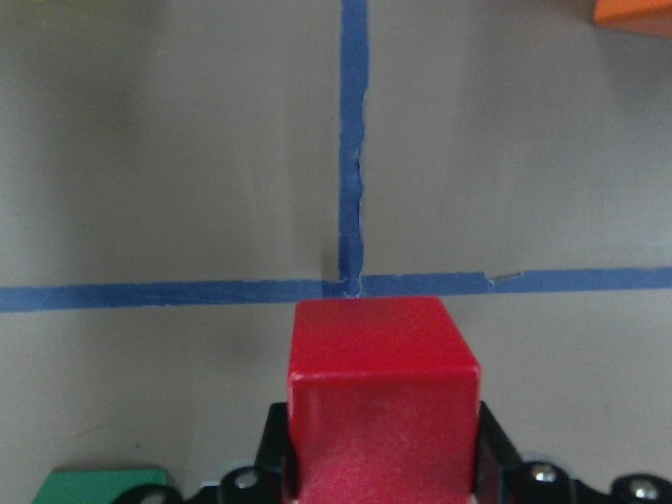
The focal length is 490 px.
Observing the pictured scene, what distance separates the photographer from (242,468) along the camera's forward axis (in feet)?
0.373

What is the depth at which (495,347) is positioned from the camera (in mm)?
208

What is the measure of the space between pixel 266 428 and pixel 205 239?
3.00 inches

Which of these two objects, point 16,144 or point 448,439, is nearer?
point 448,439

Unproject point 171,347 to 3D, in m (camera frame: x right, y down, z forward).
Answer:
(-0.067, 0.037, 0.195)

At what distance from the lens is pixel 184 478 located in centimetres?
21.6

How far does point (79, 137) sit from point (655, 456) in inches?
11.39

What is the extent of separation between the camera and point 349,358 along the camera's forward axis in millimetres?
129

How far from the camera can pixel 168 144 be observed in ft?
0.557

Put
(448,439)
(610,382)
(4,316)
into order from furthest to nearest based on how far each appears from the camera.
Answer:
(610,382), (4,316), (448,439)

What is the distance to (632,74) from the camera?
6.94 inches

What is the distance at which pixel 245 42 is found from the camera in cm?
16.2

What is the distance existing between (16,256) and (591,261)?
223mm

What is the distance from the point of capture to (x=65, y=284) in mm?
183

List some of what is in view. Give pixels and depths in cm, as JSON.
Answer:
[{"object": "red block", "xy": [382, 393], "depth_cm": 12.3}]

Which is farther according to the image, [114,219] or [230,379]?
[230,379]

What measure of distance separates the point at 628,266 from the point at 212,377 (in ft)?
0.584

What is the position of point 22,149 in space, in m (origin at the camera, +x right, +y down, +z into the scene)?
(-0.108, -0.036, 0.166)
